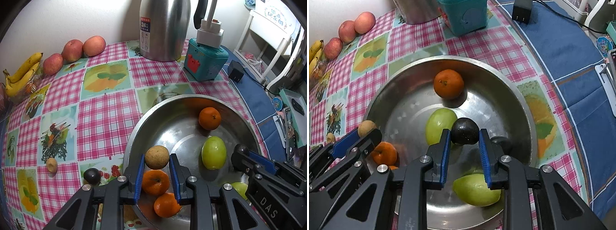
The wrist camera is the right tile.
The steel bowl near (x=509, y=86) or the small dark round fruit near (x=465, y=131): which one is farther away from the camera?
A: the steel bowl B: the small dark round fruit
A
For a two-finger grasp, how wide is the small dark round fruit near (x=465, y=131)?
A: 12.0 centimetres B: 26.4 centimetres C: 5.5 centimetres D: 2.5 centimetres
D
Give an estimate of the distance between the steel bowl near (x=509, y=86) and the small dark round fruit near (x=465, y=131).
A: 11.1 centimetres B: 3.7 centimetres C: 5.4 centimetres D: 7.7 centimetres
D
